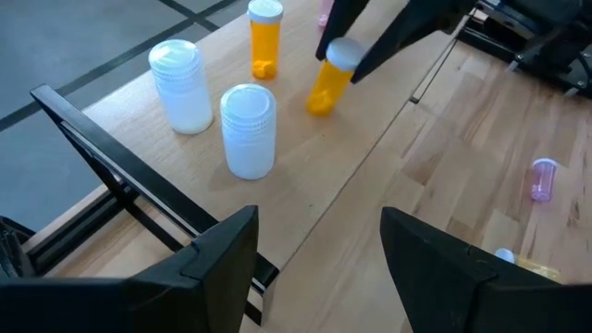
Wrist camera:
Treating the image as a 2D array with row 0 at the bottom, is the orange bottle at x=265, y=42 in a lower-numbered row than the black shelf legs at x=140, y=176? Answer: No
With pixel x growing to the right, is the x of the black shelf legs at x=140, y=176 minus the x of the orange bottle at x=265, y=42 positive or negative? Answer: Negative
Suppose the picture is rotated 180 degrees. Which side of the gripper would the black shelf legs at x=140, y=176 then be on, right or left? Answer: Right
